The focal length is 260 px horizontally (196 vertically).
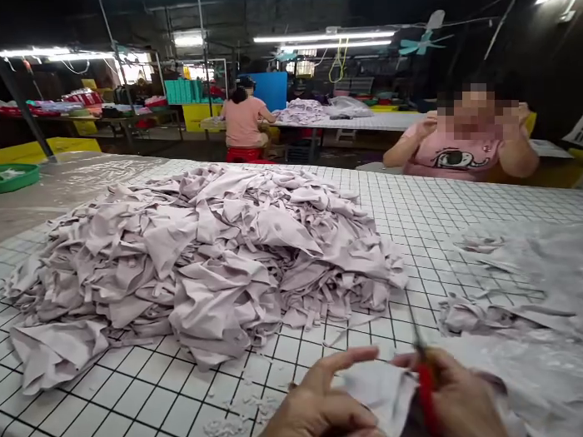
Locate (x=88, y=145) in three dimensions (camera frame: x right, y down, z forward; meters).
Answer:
(-1.584, -0.746, 1.758)

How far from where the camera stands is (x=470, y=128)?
112.2cm

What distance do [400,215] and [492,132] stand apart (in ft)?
1.964

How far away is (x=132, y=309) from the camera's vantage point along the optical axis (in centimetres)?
46.1

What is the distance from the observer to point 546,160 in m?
1.866

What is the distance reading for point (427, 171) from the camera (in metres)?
1.319

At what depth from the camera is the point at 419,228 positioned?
885 millimetres

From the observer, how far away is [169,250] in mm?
477

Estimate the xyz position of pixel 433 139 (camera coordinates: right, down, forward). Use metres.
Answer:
(0.622, -0.471, 1.229)

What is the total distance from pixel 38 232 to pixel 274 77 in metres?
2.914

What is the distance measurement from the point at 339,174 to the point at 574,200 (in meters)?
0.827

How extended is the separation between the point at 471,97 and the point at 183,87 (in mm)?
5035

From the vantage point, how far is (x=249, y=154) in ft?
7.533

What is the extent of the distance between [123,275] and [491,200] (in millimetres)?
1245

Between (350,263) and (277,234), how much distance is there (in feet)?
0.544

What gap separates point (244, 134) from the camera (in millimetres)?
2140

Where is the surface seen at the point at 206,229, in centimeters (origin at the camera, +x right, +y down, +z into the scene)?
(-17.5, 3.0, 52.3)

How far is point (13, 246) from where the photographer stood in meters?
0.658
